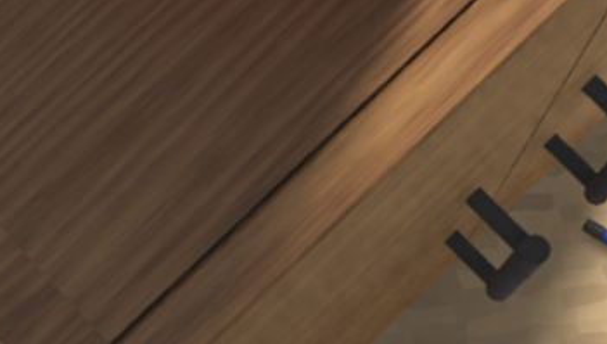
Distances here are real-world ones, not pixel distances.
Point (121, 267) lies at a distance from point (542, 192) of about 64.7 centimeters.
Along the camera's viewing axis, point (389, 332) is 95.5 centimeters out.
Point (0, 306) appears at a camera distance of 34.5 centimeters.
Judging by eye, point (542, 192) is 96.9 centimeters from the camera.
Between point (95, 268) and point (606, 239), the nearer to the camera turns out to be point (95, 268).
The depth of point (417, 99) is 35.2 centimeters.
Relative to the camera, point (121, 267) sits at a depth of 34.6 centimeters.
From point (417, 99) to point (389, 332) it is 61.3 centimeters.
